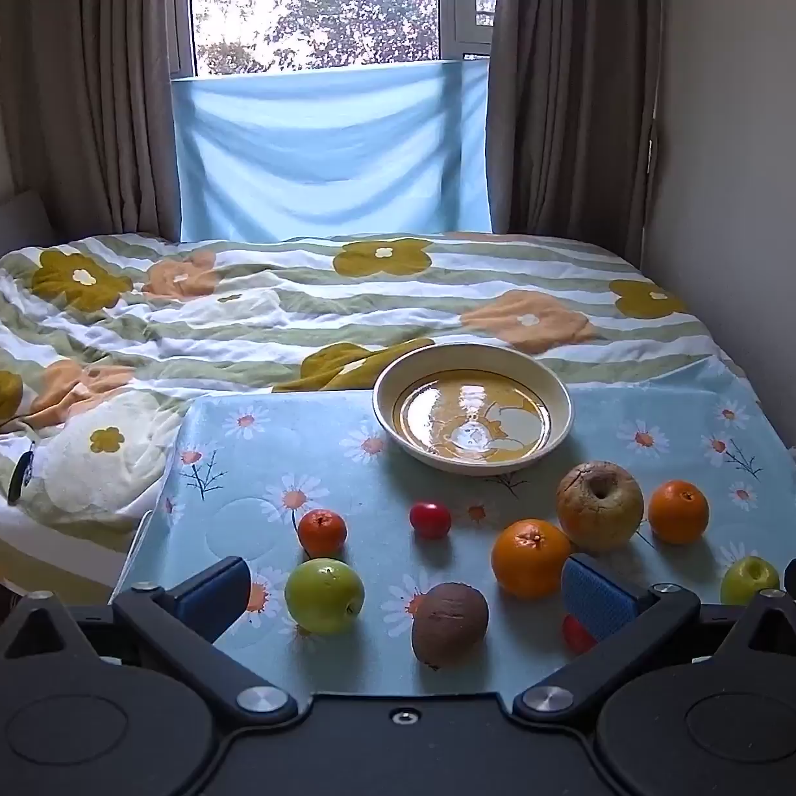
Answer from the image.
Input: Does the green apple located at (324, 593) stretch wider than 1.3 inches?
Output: yes
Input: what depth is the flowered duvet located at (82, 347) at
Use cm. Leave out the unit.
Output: 95.4
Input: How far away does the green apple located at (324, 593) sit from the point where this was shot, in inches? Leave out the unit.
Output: 12.1
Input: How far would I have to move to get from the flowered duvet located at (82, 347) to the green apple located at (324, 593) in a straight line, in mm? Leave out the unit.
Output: 1025
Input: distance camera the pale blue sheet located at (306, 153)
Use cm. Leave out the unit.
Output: 142.1
